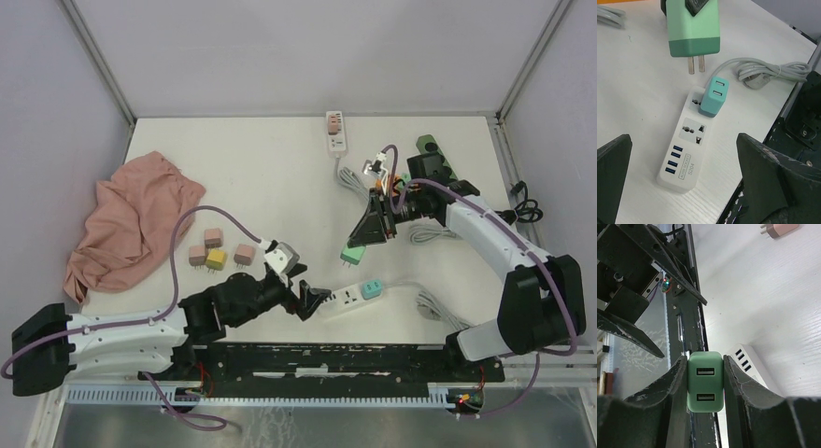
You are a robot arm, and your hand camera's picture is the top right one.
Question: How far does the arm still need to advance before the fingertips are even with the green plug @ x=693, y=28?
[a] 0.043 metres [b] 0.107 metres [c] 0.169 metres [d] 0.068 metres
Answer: d

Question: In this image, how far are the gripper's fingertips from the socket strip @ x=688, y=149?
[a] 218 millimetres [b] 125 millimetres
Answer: b

